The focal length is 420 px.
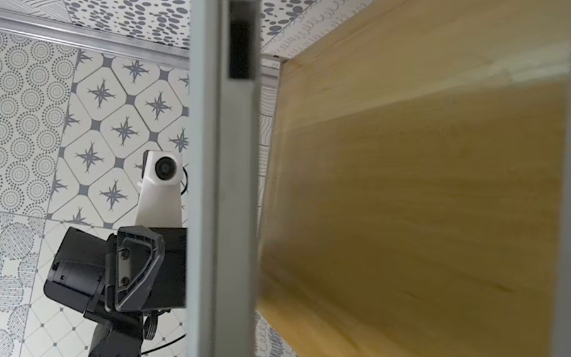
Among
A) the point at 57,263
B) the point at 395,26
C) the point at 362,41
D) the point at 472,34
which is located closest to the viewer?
the point at 472,34

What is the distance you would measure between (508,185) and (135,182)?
2.404ft

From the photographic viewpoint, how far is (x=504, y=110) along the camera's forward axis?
0.154 meters

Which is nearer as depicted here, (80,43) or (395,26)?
(395,26)

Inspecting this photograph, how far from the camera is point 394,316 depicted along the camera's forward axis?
7.61 inches

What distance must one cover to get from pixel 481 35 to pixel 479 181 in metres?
0.051

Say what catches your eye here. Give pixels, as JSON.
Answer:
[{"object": "laptop", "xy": [221, 168]}]

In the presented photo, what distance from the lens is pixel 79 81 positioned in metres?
0.746

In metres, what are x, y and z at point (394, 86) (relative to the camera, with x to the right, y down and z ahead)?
(0.050, -0.043, 0.216)

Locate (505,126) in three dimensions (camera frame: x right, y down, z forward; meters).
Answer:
(0.070, -0.017, 0.153)

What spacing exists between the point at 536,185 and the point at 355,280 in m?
0.104

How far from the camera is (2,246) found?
27.49 inches

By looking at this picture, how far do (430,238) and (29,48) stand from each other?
79.6 centimetres

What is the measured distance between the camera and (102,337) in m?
0.436

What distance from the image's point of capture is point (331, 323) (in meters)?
0.241

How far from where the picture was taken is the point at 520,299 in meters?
0.141

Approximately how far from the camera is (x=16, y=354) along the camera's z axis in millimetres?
710

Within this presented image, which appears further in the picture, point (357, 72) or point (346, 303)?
point (357, 72)
